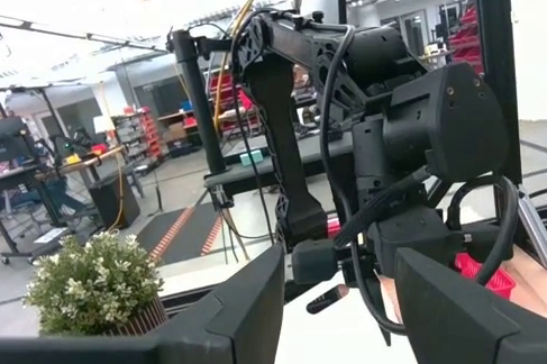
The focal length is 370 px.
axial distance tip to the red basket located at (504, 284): 30.9 cm.
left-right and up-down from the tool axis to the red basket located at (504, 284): Right: 24.6 cm and down: 21.0 cm.
